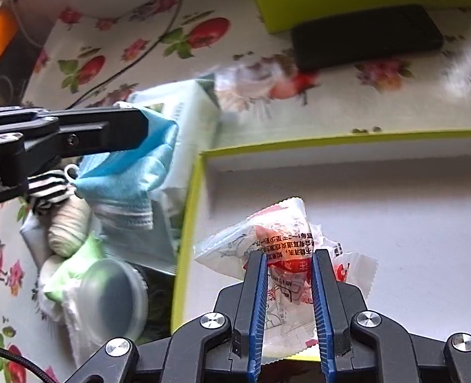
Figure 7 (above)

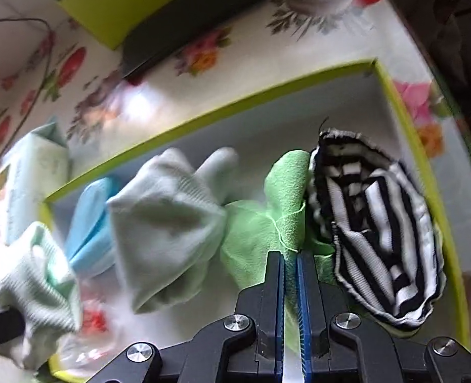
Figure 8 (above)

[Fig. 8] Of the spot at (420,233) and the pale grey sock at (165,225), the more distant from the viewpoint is the pale grey sock at (165,225).
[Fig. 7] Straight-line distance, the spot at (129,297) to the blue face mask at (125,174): 10.9 cm.
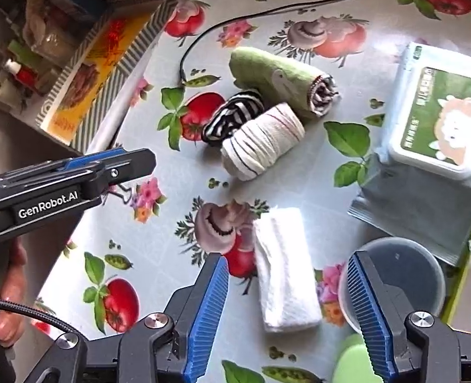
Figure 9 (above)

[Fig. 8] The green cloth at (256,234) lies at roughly 14.3 cm from the camera.
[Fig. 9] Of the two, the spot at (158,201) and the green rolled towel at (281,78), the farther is the spot at (158,201).
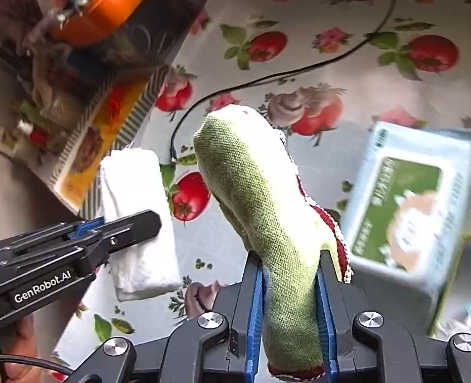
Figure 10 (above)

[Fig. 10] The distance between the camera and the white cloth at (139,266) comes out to 19.5 cm.
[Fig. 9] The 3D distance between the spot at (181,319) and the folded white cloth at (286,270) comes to 17.4 cm.
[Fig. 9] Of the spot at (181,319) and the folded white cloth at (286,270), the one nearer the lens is the spot at (181,319).
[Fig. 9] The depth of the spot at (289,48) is 34.3 cm.
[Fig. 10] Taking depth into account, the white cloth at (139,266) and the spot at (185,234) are 18.7 cm apart.
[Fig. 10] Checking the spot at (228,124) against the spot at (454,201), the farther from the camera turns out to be the spot at (454,201).
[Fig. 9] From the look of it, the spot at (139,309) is 33.2 cm from the camera.
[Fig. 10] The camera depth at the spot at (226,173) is 11.4 cm.
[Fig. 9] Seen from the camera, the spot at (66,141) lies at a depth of 52.1 cm.
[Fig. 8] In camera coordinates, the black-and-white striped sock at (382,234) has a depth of 10.8 cm.
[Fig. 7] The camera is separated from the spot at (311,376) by 19.0 cm.
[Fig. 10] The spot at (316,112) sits 34.3 cm from the camera.
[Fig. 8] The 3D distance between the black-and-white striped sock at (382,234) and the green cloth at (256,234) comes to 5.7 cm.
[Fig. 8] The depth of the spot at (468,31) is 27.6 cm.
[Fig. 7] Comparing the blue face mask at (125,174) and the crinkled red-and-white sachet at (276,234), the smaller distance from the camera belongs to the crinkled red-and-white sachet.
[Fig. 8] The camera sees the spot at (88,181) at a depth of 22.4 cm.
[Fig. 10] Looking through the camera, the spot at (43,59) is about 64.9 cm away.
